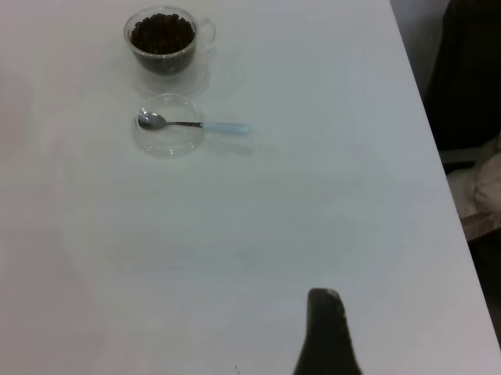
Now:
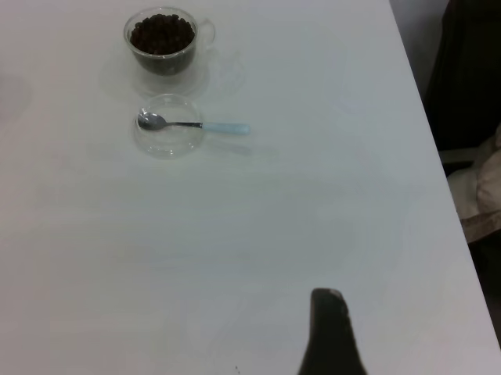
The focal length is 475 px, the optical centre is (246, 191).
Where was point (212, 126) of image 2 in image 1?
[212, 126]
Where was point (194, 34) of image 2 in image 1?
[194, 34]
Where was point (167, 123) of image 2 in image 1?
[167, 123]
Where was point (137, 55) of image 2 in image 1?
[137, 55]
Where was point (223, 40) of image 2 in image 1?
[223, 39]
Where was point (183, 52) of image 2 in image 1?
[183, 52]
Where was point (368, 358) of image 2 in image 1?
[367, 358]
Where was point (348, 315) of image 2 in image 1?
[345, 314]
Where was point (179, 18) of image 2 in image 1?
[179, 17]
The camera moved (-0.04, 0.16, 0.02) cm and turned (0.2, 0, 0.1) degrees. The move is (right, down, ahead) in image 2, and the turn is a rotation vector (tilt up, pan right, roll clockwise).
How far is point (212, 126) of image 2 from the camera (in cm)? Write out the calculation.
In image 1: (212, 126)
Lens distortion: small
Without the rotation = (212, 126) rotated by (-0.2, 0, -0.1) degrees = (212, 128)
Parallax in y = 128 - 126 = 2 px, too small to triangulate
Estimated depth ≈ 57.5 cm
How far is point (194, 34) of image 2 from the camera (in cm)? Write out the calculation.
In image 1: (194, 34)
Lens distortion: small
Without the rotation = (194, 34) rotated by (-0.2, 0, -0.1) degrees = (194, 36)
Parallax in y = 36 - 34 = 2 px, too small to triangulate
Estimated depth ≈ 56.2 cm
